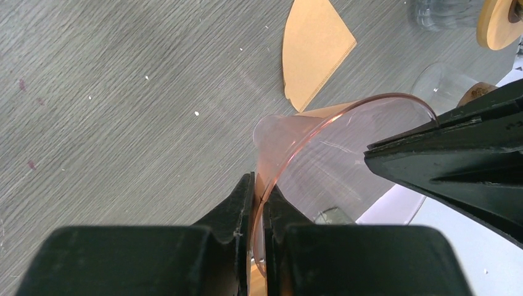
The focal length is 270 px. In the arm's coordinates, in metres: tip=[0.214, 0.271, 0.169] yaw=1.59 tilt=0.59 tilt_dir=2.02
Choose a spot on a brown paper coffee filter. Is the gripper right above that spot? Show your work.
Brown paper coffee filter: at (318, 38)
Spot straight below the gripper: (176, 83)
Error right in the picture ~ 0.167 m
Error up in the picture ~ 0.020 m
Picture right, in the arm's axes = (cos(yaw), sin(yaw)) = (cos(1.59), sin(1.59)) = (-0.019, 1.000)
Picture up, in the arm's axes = (-sin(yaw), cos(yaw)) = (-1.000, -0.019)
Move = error right * picture right + error up * picture up = 0.167 * (-0.019, 1.000) + 0.020 * (-1.000, -0.019) = (-0.023, 0.167) m
New position = tip + move = (0.214, 0.271) + (-0.023, 0.167) = (0.191, 0.438) m
Length of the move = sqrt((-0.023)**2 + 0.167**2) = 0.169 m
Lined up (within 0.02 m)? 0.169 >= 0.02, so no
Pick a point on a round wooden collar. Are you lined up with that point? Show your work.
Round wooden collar: at (500, 26)
Spot straight below the gripper: (176, 83)
Error right in the picture ~ 0.327 m
Error up in the picture ~ 0.038 m
Picture right, in the arm's axes = (cos(yaw), sin(yaw)) = (cos(1.59), sin(1.59)) = (-0.019, 1.000)
Picture up, in the arm's axes = (-sin(yaw), cos(yaw)) = (-1.000, -0.019)
Move = error right * picture right + error up * picture up = 0.327 * (-0.019, 1.000) + 0.038 * (-1.000, -0.019) = (-0.044, 0.326) m
New position = tip + move = (0.214, 0.271) + (-0.044, 0.326) = (0.170, 0.597) m
Length of the move = sqrt((-0.044)**2 + 0.326**2) = 0.329 m
Lined up (within 0.02 m)? 0.329 >= 0.02, so no
